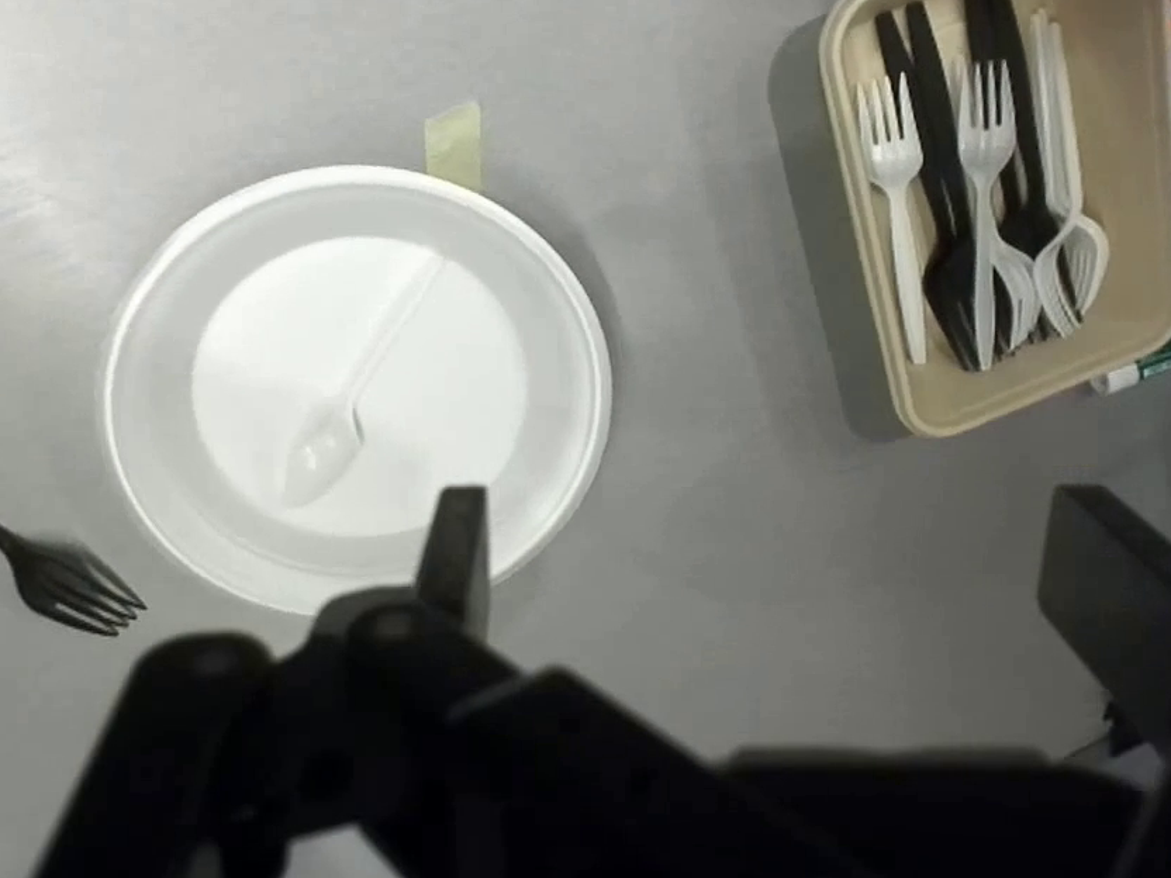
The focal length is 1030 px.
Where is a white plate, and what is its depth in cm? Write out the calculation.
Pixel: (479, 428)
Opposite edges: (104, 430), (604, 337)
Span in the image = sqrt((604 - 104)^2 + (430 - 337)^2) = 509 px
Actual span: about 22.3 cm
Depth = focal length * actual span / span in the image = 1030 * 22.3 / 509 = 45.1 cm
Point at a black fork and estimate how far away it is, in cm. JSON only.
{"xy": [51, 574], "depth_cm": 47.7}
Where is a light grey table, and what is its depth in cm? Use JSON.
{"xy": [684, 203], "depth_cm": 47.4}
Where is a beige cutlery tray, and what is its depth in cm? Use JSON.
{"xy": [1121, 345], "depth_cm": 50.2}
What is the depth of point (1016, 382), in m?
0.505
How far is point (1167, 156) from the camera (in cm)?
46.0
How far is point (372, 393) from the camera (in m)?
0.479
